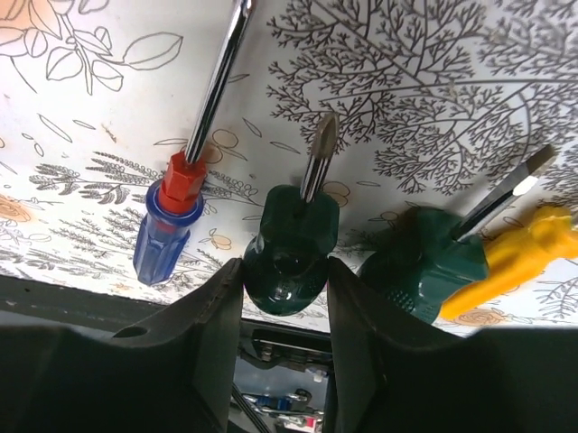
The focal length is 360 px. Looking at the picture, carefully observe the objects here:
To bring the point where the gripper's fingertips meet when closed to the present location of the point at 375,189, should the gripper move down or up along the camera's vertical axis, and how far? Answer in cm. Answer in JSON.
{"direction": "up", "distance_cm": 3.0}

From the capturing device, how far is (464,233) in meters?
0.11

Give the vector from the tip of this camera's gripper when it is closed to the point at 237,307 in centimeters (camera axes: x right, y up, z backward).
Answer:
(-1.6, -1.0, 2.8)

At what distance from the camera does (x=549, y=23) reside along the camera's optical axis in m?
0.07

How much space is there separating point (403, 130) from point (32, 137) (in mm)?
132

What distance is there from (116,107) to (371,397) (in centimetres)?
10.8

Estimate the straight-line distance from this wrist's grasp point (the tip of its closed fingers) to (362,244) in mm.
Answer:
34

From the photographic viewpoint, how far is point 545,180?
10.4 cm

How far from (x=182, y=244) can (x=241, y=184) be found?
40 millimetres

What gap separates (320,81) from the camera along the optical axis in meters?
0.09

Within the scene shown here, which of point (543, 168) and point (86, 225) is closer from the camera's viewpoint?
point (543, 168)

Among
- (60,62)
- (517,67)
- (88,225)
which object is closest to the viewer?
(517,67)

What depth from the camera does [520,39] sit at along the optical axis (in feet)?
0.24

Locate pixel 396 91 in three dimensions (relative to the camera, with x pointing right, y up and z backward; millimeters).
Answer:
(27, 33, -89)

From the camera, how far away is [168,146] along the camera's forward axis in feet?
0.40

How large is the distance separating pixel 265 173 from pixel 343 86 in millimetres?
45

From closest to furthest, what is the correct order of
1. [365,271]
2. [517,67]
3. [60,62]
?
[517,67] < [60,62] < [365,271]

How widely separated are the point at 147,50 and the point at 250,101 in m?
0.03

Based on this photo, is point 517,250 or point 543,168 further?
point 517,250

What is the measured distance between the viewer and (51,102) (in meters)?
0.11

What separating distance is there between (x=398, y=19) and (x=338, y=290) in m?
0.08

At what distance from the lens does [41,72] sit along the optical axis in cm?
10.5

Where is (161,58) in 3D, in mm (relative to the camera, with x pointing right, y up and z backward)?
(-34, 43, -93)

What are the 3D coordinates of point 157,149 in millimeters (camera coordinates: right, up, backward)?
(-46, 25, -124)

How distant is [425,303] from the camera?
0.402ft

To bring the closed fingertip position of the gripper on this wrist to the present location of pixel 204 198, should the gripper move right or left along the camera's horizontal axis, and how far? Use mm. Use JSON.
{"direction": "left", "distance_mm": 33}
